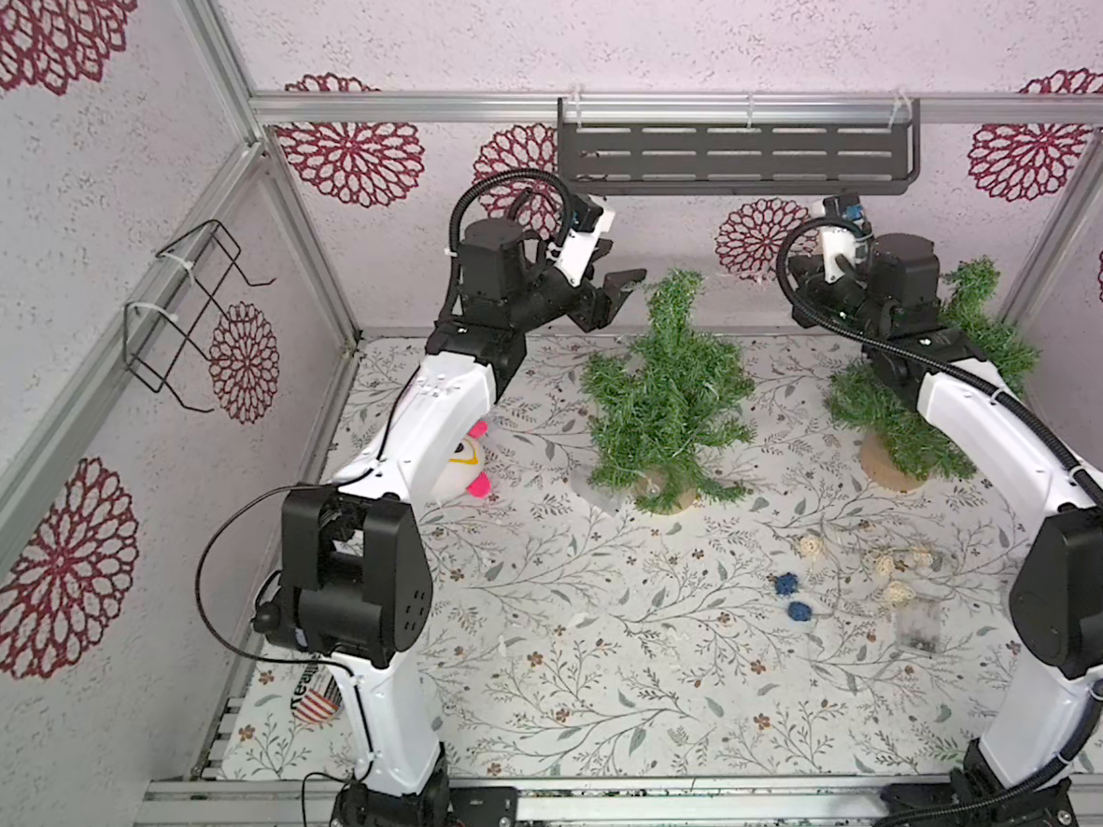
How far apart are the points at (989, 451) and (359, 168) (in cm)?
92.8
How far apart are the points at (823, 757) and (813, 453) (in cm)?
43.5
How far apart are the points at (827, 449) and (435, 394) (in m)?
0.674
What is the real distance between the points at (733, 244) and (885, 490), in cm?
46.3
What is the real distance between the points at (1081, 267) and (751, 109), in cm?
58.8
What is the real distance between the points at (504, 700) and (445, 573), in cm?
19.5
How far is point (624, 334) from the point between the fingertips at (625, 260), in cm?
9.7
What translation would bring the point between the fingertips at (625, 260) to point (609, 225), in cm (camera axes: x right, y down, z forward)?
-1.3, -1.7, -10.6
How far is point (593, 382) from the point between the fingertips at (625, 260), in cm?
15.2
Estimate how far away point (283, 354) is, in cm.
107.3
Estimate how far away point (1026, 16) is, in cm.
87.4
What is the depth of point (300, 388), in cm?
110.0
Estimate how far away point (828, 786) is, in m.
0.786
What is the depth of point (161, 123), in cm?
79.5
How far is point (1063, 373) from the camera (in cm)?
114.1
